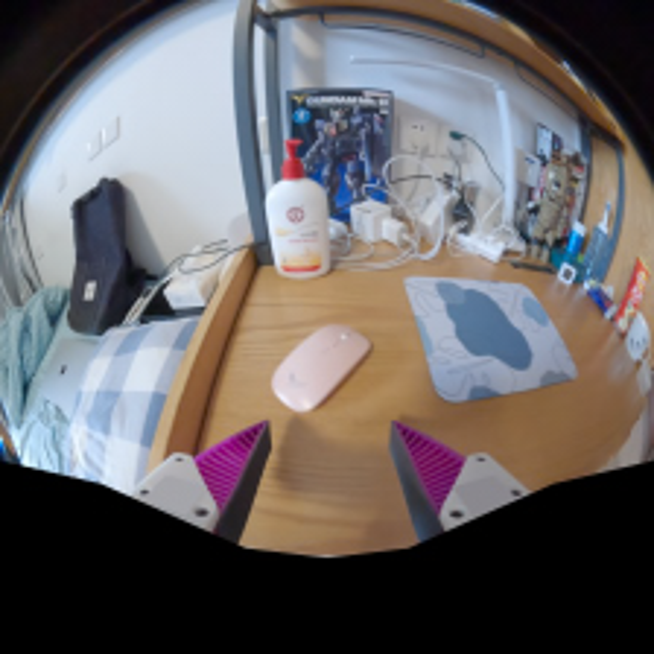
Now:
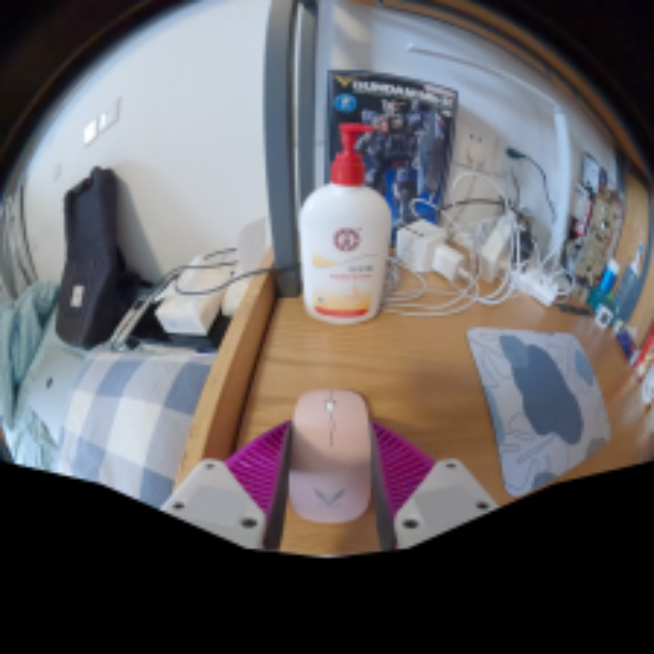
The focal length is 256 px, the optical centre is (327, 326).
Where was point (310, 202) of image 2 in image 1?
[271, 193]
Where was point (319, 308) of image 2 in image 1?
[284, 266]
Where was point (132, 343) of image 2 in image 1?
[143, 320]
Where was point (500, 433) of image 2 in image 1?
[429, 348]
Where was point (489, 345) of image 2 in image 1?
[424, 288]
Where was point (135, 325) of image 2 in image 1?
[145, 308]
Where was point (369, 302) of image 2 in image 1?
[320, 259]
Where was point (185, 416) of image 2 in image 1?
[188, 352]
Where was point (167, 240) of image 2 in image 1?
[170, 237]
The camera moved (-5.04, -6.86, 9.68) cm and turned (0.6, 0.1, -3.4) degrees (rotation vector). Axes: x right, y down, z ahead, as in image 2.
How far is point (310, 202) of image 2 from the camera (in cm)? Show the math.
In image 1: (271, 193)
Lens distortion: too large to triangulate
Estimated depth ≈ 20.4 cm
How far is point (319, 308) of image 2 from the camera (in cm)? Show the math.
In image 1: (284, 266)
Lens distortion: small
Corrected for the turn = (284, 266) rotated by (-0.6, -0.1, 3.4) degrees = (287, 266)
Parallax in y = 266 − 308 = -42 px
Pixels from centre = 266 − 326 = -60 px
Depth = (focal length × move down − pixels from centre × move ahead) ÷ parallax = (256 × (-6.86) − (-60) × 9.68) ÷ (-42) = (-1756.16 − (-580.8)) ÷ (-42) = -1175.36 ÷ (-42) = 28.0 cm
